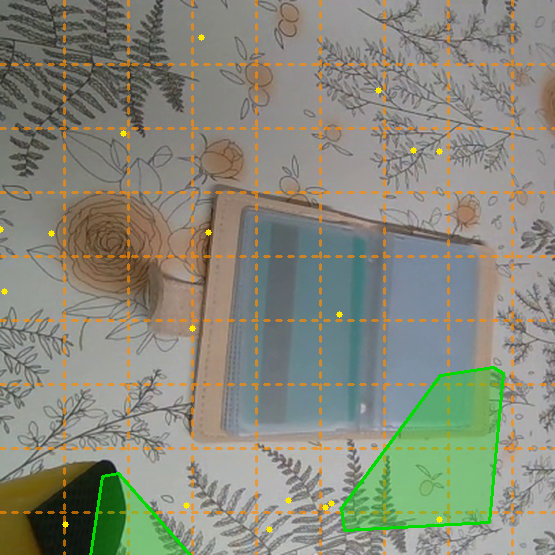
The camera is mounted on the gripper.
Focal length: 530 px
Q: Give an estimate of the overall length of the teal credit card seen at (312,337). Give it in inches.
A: 3.7
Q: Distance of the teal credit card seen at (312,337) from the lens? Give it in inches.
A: 9.4
